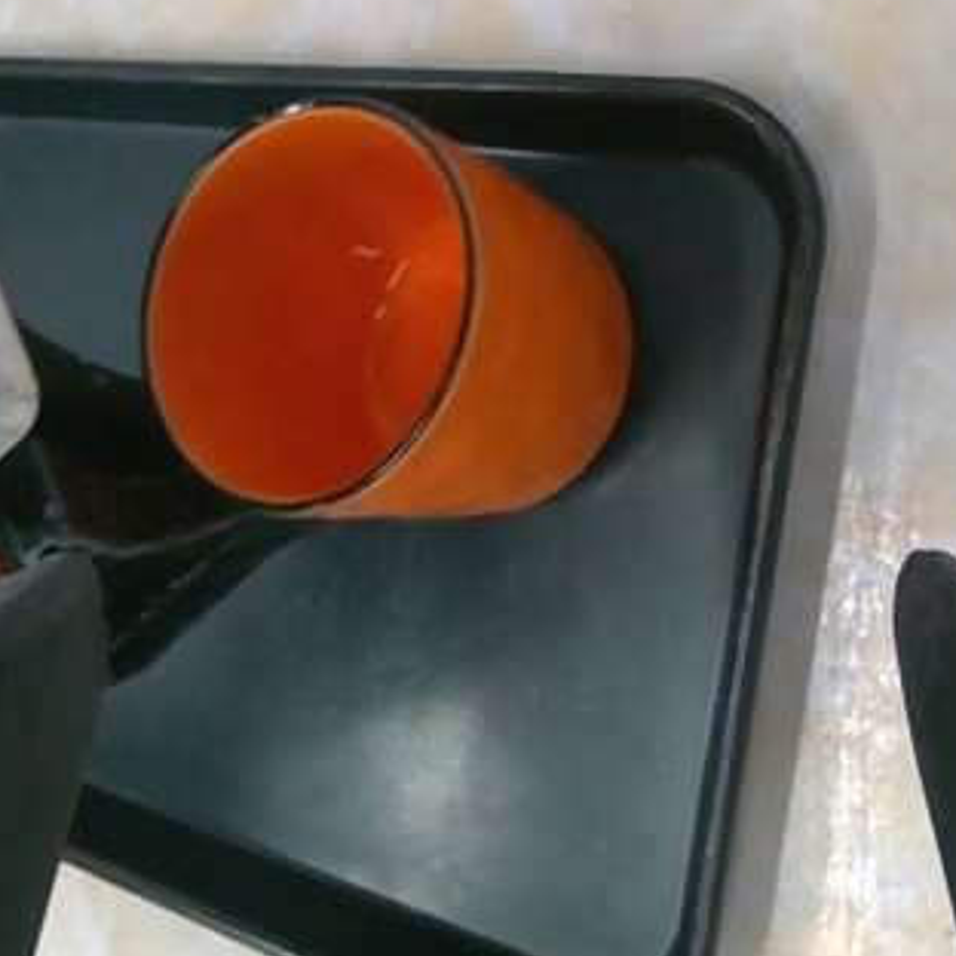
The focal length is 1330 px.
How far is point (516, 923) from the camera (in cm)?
35.0
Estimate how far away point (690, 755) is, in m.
0.33
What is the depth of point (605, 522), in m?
0.34
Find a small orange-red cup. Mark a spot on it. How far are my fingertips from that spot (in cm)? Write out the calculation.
Where the fingertips would meet: pixel (498, 584), depth ~ 14.9 cm
Small orange-red cup: pixel (384, 301), depth ~ 34.8 cm
Forward = object depth - fingertip depth = 34.8 - 14.9 = 19.9 cm
Right of the fingertips ~ -3.5 cm
Down from the fingertips ~ -4.6 cm
Distance = sqrt(forward**2 + right**2 + down**2) = sqrt(19.9**2 + (-3.5)**2 + (-4.6)**2) = 20.7 cm
